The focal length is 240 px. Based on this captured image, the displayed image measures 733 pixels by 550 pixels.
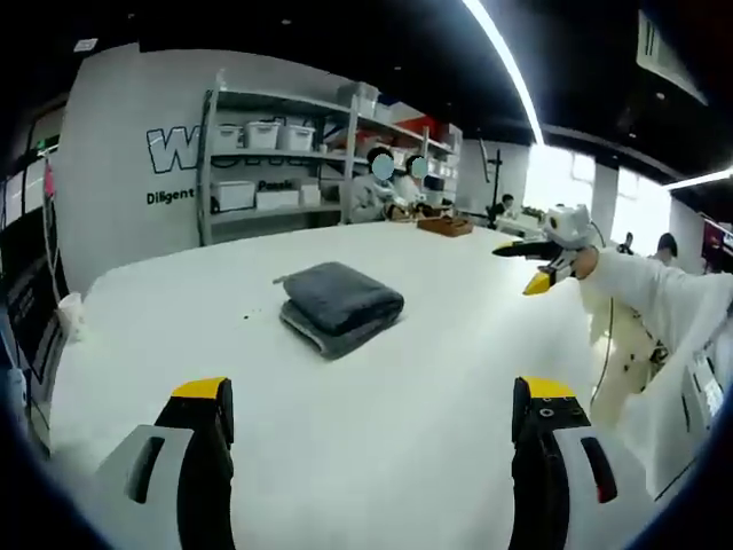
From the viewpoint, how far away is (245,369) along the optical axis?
299 mm

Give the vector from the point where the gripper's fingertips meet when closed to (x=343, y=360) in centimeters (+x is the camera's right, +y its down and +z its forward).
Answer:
(-4.1, 8.0, 22.5)

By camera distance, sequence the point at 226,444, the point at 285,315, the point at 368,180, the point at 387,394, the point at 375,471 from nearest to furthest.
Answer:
the point at 226,444, the point at 375,471, the point at 387,394, the point at 285,315, the point at 368,180

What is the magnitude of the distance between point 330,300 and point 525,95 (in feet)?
11.797

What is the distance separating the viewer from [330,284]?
17.14 inches

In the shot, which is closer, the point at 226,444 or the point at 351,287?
the point at 226,444

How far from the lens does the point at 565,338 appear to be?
413 mm

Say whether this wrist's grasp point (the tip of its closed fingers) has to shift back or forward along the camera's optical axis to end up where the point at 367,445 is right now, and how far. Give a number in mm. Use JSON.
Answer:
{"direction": "forward", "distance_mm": 93}

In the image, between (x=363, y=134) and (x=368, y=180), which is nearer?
(x=368, y=180)

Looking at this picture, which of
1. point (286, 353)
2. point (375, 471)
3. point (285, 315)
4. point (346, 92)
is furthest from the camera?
point (346, 92)

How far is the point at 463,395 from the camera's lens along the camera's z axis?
29.0cm

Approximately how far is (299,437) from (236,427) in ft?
0.252

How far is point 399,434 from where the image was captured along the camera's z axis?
0.763 feet

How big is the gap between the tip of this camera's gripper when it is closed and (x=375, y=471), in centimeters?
16.2

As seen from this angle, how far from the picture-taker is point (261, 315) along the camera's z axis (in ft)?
1.425

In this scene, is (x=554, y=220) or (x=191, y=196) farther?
(x=191, y=196)

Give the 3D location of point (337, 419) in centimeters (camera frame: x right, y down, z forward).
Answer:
(-4.0, 17.1, 24.7)

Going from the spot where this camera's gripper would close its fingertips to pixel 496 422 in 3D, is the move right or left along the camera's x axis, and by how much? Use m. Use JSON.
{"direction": "right", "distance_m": 0.164}

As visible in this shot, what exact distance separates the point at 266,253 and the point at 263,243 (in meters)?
0.139

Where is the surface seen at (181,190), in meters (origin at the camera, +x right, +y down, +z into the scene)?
(-1.875, -0.821, 1.745)

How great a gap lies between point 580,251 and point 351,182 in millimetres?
1630

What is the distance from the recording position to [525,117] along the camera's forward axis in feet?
10.440

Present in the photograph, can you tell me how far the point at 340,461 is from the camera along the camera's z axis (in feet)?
0.639

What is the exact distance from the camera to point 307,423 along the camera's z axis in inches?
9.32

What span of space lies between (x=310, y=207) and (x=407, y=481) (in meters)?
2.466

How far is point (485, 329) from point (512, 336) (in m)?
0.064

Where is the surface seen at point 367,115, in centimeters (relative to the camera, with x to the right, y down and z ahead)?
(-5.3, -188.2, 243.9)
